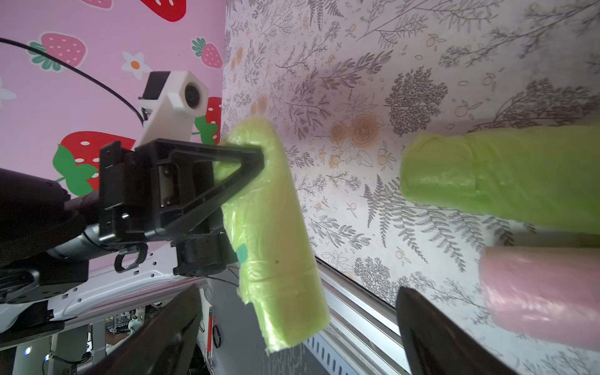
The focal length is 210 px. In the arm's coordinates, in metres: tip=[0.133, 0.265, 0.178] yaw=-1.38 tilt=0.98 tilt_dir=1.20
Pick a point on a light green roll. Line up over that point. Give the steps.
Light green roll: pixel (265, 228)
Spot straight below the gripper: (437, 240)
Gap right in the picture ≈ -0.042 m
Gap up in the picture ≈ 0.023 m
Picture right, in the arm's axes = (cos(yaw), sin(yaw)) = (cos(-1.38), sin(-1.38)) = (0.190, -0.982)
Picture up, in the arm's axes = (-sin(yaw), cos(yaw)) = (0.982, 0.190)
Move = gap right × picture right + gap up × picture up = -0.042 × (0.190, -0.982) + 0.023 × (0.982, 0.190) = (0.015, 0.046) m
Goal = tip + move = (0.133, 0.265) + (0.015, 0.046) = (0.148, 0.311) m
Length of the move = √(0.015² + 0.046²) = 0.048 m
Lined up to begin with (within 0.02 m)? 0.048 ≥ 0.02, so no
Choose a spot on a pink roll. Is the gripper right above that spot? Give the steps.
Pink roll: pixel (540, 284)
Spot straight below the gripper: (437, 240)
Gap right in the picture ≈ 0.067 m
Gap up in the picture ≈ -0.005 m
Picture right, in the arm's axes = (cos(yaw), sin(yaw)) = (cos(-1.38), sin(-1.38)) = (0.190, -0.982)
Picture up, in the arm's axes = (-sin(yaw), cos(yaw)) = (0.982, 0.190)
Move = gap right × picture right + gap up × picture up = 0.067 × (0.190, -0.982) + (-0.005) × (0.982, 0.190) = (0.008, -0.067) m
Goal = tip + move = (0.133, 0.265) + (0.008, -0.067) = (0.141, 0.198) m
Length of the move = √(0.008² + (-0.067)²) = 0.067 m
Lined up (within 0.02 m)? 0.067 ≥ 0.02, so no
